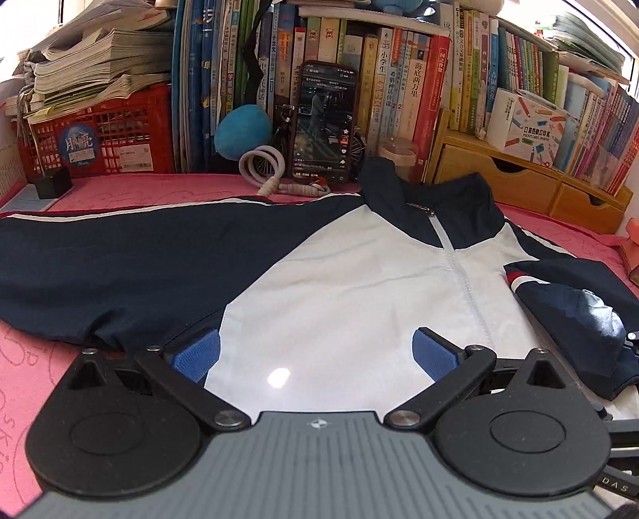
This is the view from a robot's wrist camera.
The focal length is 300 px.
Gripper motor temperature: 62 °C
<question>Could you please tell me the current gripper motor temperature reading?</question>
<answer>62 °C</answer>
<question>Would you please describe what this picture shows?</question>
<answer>A navy and white zip-up jacket lies spread on a pink surface in front of a black and grey gripper, with rows of books, a phone, a red basket of papers and a small wooden drawer unit behind it.</answer>
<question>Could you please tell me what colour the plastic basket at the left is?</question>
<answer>The plastic basket is red.</answer>
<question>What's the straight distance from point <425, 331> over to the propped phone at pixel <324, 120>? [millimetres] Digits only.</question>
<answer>304</answer>
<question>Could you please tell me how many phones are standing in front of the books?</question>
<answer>There is one phone standing in front of the books.</answer>
